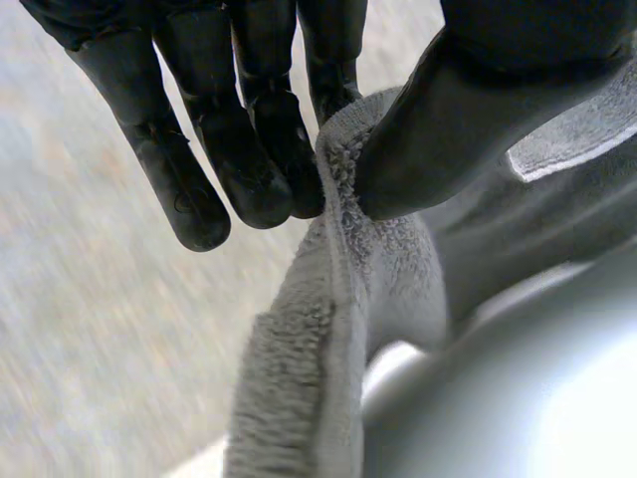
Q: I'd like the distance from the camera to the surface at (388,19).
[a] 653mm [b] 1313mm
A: a
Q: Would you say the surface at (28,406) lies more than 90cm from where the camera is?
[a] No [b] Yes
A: a
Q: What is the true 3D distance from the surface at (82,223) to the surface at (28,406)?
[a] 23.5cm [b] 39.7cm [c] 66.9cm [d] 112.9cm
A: a
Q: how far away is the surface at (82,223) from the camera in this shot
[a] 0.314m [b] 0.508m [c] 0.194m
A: b
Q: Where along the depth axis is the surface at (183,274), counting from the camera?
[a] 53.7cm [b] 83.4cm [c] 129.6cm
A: a
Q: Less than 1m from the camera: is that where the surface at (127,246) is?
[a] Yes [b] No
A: a
